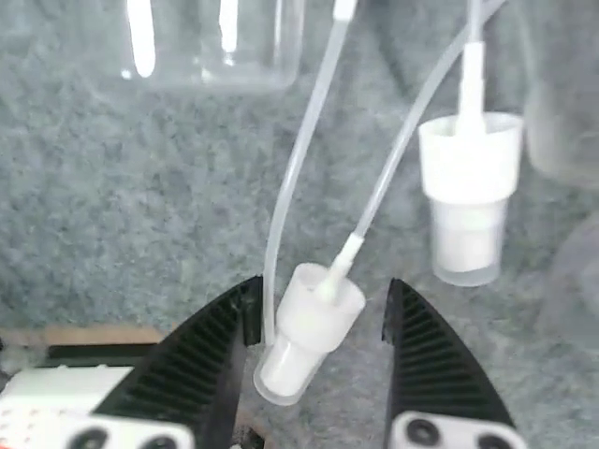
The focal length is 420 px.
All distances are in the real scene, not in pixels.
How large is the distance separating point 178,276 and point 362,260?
6.0 cm

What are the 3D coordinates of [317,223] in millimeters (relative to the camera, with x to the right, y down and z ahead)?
(3, -1, 127)

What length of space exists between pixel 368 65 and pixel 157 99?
5.5 centimetres

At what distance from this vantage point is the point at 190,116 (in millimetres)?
112

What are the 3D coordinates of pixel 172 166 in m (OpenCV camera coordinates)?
(-0.038, -0.016, 0.119)

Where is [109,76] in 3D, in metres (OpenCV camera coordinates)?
(-0.050, -0.038, 0.108)

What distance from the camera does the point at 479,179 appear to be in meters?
0.096

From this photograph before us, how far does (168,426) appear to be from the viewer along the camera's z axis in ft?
0.251

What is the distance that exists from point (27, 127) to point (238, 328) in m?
0.080

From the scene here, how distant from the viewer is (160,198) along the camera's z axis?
12.5 cm

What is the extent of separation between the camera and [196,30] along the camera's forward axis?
0.101 metres

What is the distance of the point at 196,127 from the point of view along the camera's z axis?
0.372 ft

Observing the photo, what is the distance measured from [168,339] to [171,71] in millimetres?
66

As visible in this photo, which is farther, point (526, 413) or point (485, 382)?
point (526, 413)

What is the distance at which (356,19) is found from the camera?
9.9 cm

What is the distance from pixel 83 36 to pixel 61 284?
0.270 feet

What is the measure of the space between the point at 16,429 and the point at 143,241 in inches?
3.14

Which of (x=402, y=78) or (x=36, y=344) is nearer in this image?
(x=402, y=78)

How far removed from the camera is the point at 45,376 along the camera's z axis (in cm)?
14.8

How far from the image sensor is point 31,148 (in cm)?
11.9

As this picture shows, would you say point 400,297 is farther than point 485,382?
Yes
